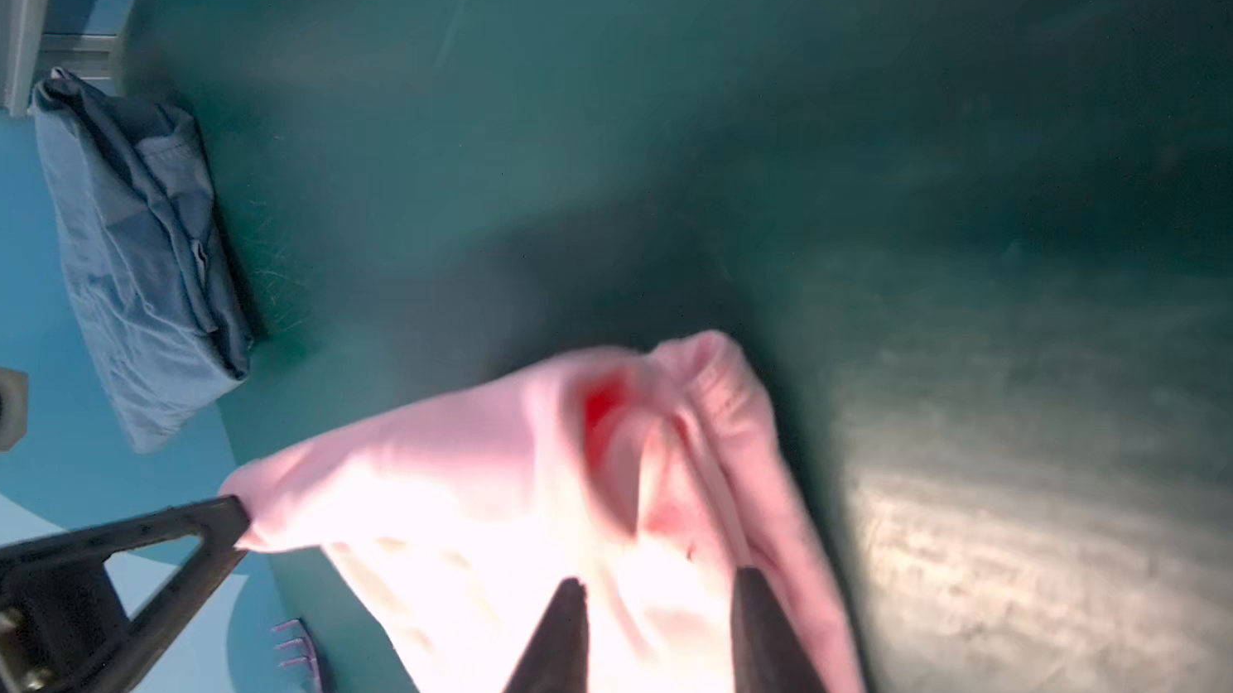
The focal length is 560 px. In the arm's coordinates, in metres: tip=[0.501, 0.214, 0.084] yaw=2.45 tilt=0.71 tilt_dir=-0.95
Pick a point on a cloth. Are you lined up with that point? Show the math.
Cloth: pixel (166, 334)
Where the gripper would land if lowered vertically: (804, 443)
Gap right in the picture ≈ -0.434 m
Gap up in the picture ≈ -0.058 m, ignoring height (the point only appears above the landing spot because of the viewpoint)
Picture right, in the arm's axes = (cos(yaw), sin(yaw)) = (cos(2.45), sin(2.45)) = (-0.770, 0.638)
Picture up, in the arm's axes = (-sin(yaw), cos(yaw)) = (-0.638, -0.770)
Move = gap right · picture right + gap up · picture up = -0.434 · (-0.770, 0.638) + (-0.058) · (-0.638, -0.770) = (0.371, -0.232) m
Target = tip + move = (0.501, 0.214) + (0.371, -0.232) = (0.872, -0.018) m
Distance to move = √(0.371² + (-0.232)²) = 0.438 m
Lined up (within 0.02 m)? 0.438 ≥ 0.02, so no
